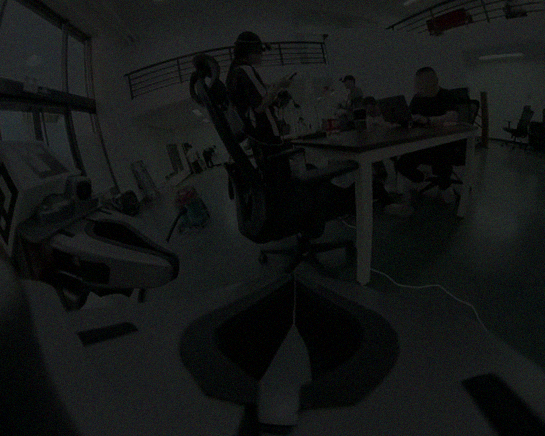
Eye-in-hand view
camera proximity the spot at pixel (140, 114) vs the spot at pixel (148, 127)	spot at pixel (140, 114)
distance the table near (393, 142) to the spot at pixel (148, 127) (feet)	23.4
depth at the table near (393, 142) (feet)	1.9
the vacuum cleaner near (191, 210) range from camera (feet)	6.8
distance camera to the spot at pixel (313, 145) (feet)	3.1
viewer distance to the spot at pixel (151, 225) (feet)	8.8
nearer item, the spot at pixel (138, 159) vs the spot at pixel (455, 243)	spot at pixel (455, 243)
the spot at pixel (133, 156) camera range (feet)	13.1
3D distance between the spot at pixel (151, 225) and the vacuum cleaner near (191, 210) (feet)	3.9
